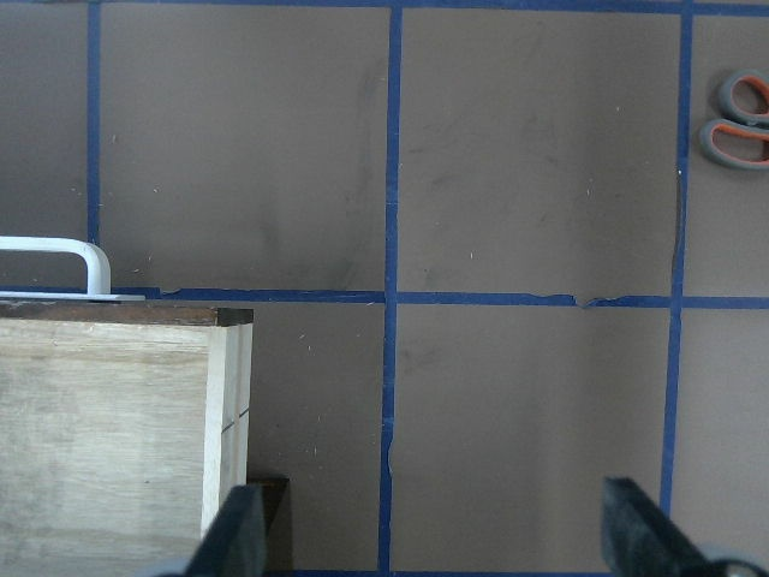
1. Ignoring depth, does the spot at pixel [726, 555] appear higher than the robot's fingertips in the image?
No.
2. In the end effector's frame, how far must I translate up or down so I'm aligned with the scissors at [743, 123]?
6.4 in up.
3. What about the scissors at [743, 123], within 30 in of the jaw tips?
Yes.
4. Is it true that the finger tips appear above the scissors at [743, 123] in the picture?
No.
